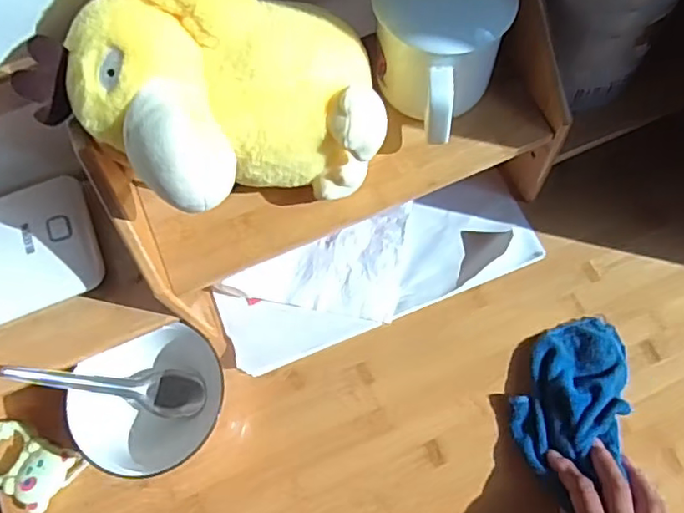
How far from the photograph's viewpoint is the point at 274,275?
0.586 meters

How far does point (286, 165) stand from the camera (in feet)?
1.365

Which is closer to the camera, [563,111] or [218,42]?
[218,42]

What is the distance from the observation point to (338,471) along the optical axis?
52.9 centimetres

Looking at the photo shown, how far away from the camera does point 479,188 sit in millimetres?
611

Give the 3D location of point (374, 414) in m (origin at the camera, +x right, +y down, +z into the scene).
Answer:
(0.029, 0.140, 0.541)

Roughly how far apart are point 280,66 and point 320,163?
75 millimetres

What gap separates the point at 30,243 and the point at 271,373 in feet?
0.755

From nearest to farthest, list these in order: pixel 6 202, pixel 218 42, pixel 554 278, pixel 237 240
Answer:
pixel 218 42, pixel 237 240, pixel 6 202, pixel 554 278

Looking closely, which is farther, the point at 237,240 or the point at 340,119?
the point at 237,240

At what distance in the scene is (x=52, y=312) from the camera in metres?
0.503

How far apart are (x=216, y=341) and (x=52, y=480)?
0.582ft

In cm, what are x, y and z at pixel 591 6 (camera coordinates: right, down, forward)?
(19.3, -19.3, 47.2)

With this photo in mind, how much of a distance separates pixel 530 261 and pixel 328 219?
0.726ft

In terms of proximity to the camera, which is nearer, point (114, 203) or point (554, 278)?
point (114, 203)

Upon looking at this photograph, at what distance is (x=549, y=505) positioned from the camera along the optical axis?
50.2cm

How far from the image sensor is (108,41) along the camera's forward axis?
1.186ft

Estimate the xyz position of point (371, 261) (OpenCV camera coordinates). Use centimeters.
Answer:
(2.8, 0.5, 58.2)

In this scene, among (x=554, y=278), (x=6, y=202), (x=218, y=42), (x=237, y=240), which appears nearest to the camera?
(x=218, y=42)

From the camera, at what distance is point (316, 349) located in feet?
1.844

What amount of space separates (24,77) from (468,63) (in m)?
0.297

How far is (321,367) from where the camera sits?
0.558 meters

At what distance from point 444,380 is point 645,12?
0.337 meters
